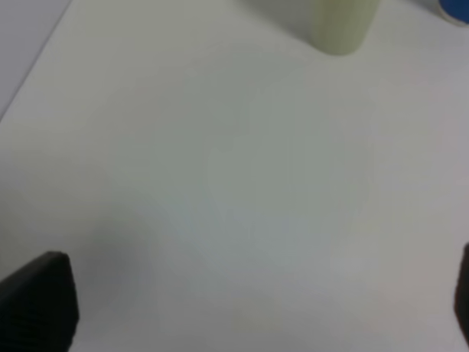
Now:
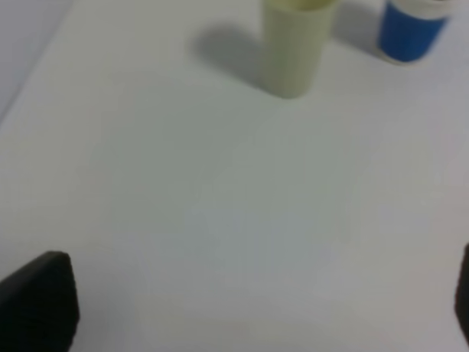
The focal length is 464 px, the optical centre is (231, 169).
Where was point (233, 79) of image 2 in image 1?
[278, 30]
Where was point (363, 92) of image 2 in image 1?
[418, 55]
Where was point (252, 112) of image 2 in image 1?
[295, 69]
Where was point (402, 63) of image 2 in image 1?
[465, 24]
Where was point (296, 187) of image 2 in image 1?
[335, 154]
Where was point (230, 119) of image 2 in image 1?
[271, 75]
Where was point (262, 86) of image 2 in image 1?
[308, 41]
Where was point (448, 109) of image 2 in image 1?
out of view
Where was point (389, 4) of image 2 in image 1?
out of view
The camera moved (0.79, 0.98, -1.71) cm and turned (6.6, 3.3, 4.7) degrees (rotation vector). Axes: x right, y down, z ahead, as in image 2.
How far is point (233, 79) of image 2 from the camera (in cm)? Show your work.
In image 1: (278, 30)
Lens distortion: small
With the camera's turn undone = (278, 30) rotated by (-6.6, -3.3, -4.7) degrees = (241, 85)
Shift in x = 241 − 233 = 8 px, too small to triangulate
Estimated depth ≈ 48.9 cm
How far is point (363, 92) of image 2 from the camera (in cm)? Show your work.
In image 1: (418, 55)
Lens distortion: small
With the camera's turn undone = (418, 55) rotated by (-6.6, -3.3, -4.7) degrees = (376, 99)
Shift in x = 376 − 363 = 13 px
Pixels from centre = 376 − 231 = 145 px
Depth = (focal length × move right − pixels from centre × move ahead) ÷ shift = (464 × 0.79 − 145 × (-1.71)) ÷ 13 = (366.56 − (-247.95)) ÷ 13 = 614.51 ÷ 13 = 47.3 cm
